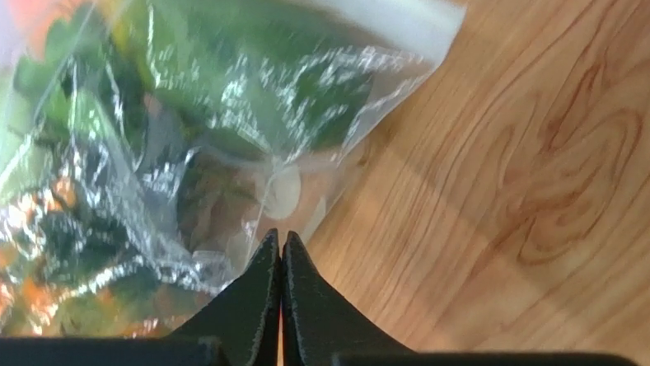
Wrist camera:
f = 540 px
(1) Range to the spot at (9, 127), in centimetres?
Solution: 16.9 centimetres
(2) Range to the spot at (327, 277), in centimetres?
Solution: 19.9 centimetres
(3) Range to the spot at (610, 39), in centimetres?
Solution: 13.2 centimetres
(4) Range to the spot at (624, 312), in centimetres?
Solution: 13.2 centimetres
(5) Range to the spot at (150, 33), in centimetres?
Solution: 14.6 centimetres
(6) Range to the spot at (644, 255), in centimetres?
Solution: 12.9 centimetres
(7) Could you estimate how far the spot at (221, 127) is from the camera, in centimetres?
Solution: 14.2 centimetres
(8) What's the spatial distance between the spot at (221, 127) and the spot at (327, 277), in centimetres?
Solution: 8.1 centimetres
